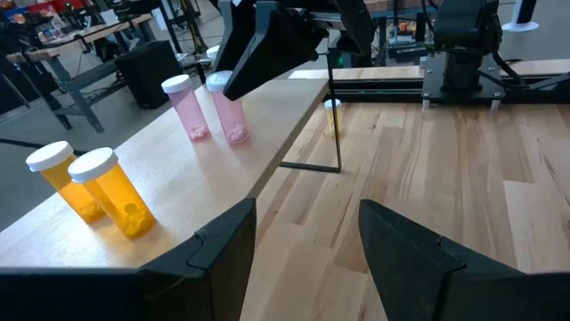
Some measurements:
* **fingers to the pink bottle at column 176, row 85 forward along the approach axis:** 7 inches
* **sideways alignment to the white cap at column 93, row 163:** 5 inches to the left
* **left-right and up-down from the gripper axis to the pink bottle at column 176, row 85:** 4 inches to the left and 1 inch up
